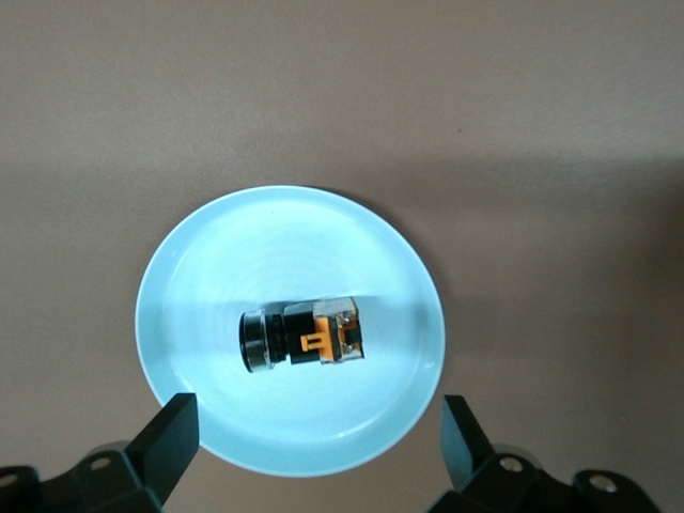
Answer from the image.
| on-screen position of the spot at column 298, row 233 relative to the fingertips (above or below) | above |
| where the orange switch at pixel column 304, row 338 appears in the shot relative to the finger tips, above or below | above |
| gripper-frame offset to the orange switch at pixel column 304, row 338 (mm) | left by 12; up by 15; forward by 62 |
